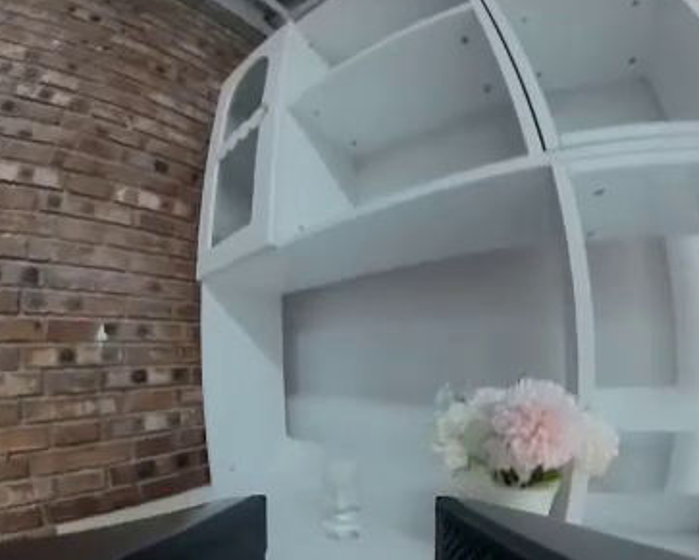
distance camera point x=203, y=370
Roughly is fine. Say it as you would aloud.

Sixty-one centimetres

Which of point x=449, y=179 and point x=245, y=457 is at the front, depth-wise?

Point x=449, y=179

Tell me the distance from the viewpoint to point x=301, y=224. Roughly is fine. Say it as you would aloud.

Fifty-five centimetres

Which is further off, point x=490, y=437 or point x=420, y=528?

Point x=420, y=528

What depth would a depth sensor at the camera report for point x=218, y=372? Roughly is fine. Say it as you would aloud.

Sixty-three centimetres

